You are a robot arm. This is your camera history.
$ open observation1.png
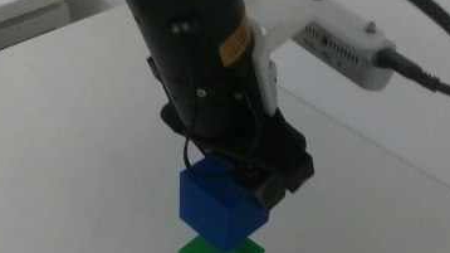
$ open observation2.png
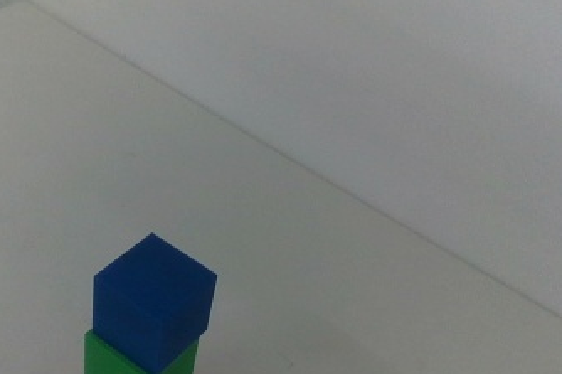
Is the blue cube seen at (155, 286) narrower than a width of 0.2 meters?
yes
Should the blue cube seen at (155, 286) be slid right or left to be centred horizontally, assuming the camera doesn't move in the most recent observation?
right
